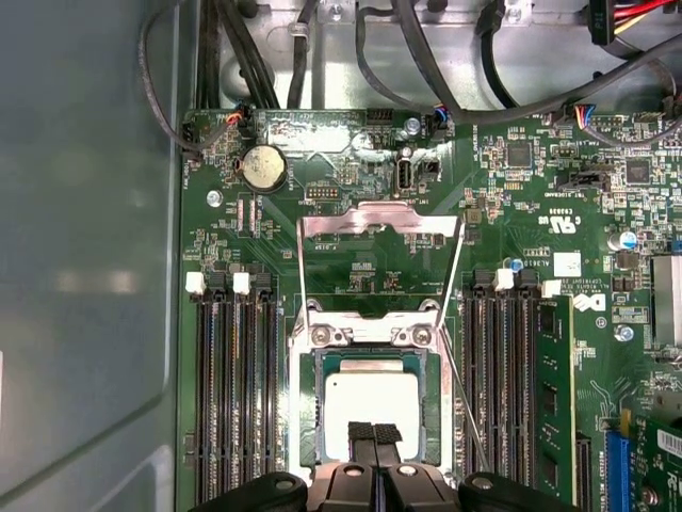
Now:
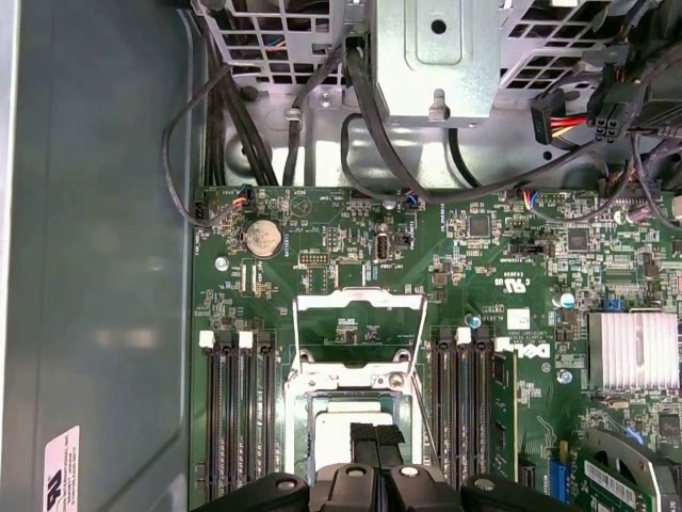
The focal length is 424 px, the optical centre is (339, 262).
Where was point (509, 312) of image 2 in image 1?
[557, 255]
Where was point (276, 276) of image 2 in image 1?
[278, 213]
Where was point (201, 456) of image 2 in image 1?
[191, 425]
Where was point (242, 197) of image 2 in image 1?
[237, 114]
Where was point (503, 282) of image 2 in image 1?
[548, 220]
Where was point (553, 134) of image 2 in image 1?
[616, 30]
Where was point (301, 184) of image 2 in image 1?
[307, 109]
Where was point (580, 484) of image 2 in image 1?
[651, 460]
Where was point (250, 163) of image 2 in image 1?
[250, 88]
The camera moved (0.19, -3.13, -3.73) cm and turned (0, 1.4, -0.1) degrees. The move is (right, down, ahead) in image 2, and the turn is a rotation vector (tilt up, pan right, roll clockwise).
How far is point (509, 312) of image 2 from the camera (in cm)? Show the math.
Match in image 1: (557, 255)
Lens distortion: small
Without the rotation = (557, 255) rotated by (0, -1.4, 0.1) degrees = (544, 255)
Shift in y = 255 − 312 = -57 px
Pixels from centre = 255 − 262 = -7 px
Depth = (focal length × move down − pixels from centre × move ahead) / shift = (424 × (-3.13) − (-7) × (-3.73)) / (-57) = (-1327.12 − 26.11) / (-57) = -1353.23 / (-57) = 23.7 cm
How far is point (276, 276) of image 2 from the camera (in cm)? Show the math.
Match in image 1: (278, 213)
Lens distortion: small
Without the rotation = (278, 213) rotated by (0, -1.4, 0.1) degrees = (267, 213)
Shift in y = 213 − 276 = -63 px
Pixels from centre = 213 − 262 = -49 px
Depth = (focal length × move down − pixels from centre × move ahead) / shift = (424 × (-3.13) − (-49) × (-3.73)) / (-63) = (-1327.12 − 182.77) / (-63) = -1509.89 / (-63) = 24.0 cm
